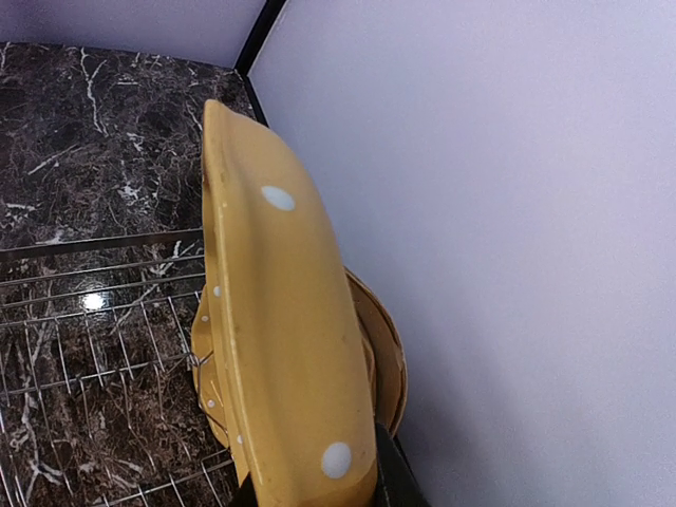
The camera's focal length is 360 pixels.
<question>What's nearer the camera in this picture, the spot at pixel (569, 485) or the spot at pixel (486, 36)?
Options: the spot at pixel (486, 36) | the spot at pixel (569, 485)</question>
<answer>the spot at pixel (569, 485)</answer>
<question>Is the distance from the camera to the spot at pixel (153, 471) smaller than the distance from the camera to the spot at pixel (507, 125)?
Options: Yes | No</question>
<answer>Yes</answer>
<question>How far would I have to move to get from the spot at pixel (507, 125) to the spot at pixel (321, 131) in a straight line?
Options: 47.8 centimeters | 30.7 centimeters</question>
<answer>30.7 centimeters</answer>
<question>Given the spot at pixel (321, 131) and the spot at pixel (395, 213), return the one closer to the camera.
Options: the spot at pixel (321, 131) | the spot at pixel (395, 213)</question>
<answer>the spot at pixel (395, 213)</answer>
<question>how far is it the spot at pixel (486, 36) to the spot at pixel (229, 246)
Options: 26.1 centimeters | 17.4 centimeters | 39.3 centimeters</question>
<answer>39.3 centimeters</answer>
<question>Depth of the spot at pixel (229, 246) from the viewer?
Options: 6.7 centimeters | 9.9 centimeters</question>
<answer>6.7 centimeters</answer>
